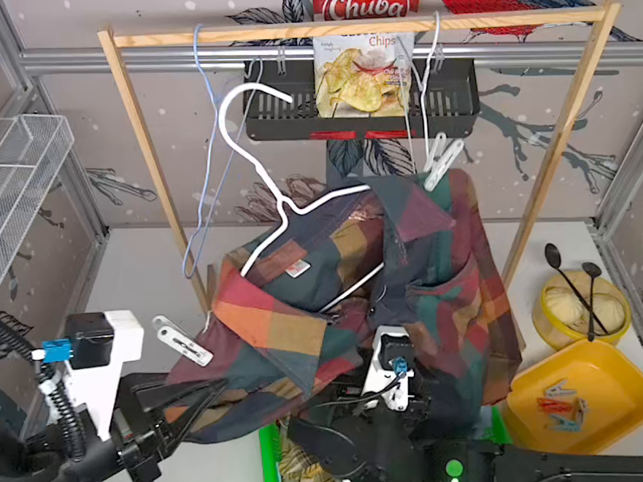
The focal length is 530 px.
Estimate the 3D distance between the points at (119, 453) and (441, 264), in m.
0.380
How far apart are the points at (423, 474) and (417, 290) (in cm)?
18.7
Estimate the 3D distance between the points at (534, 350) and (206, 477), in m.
0.646
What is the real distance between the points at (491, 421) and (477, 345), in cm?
20.5
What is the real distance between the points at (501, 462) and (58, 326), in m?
0.970
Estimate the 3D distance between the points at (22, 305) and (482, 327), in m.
0.829
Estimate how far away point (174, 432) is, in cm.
45.1
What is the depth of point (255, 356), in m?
0.445
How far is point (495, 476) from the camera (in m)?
0.481
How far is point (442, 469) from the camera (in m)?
0.494
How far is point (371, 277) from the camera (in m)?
0.526
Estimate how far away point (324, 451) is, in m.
0.489
